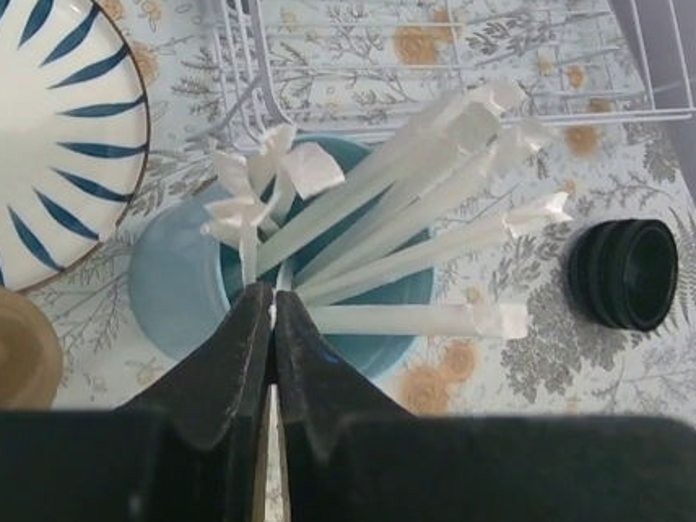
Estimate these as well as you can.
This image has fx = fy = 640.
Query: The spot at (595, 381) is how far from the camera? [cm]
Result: 55.9 cm
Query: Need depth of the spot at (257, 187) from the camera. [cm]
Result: 20.1 cm
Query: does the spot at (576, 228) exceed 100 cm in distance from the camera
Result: Nope
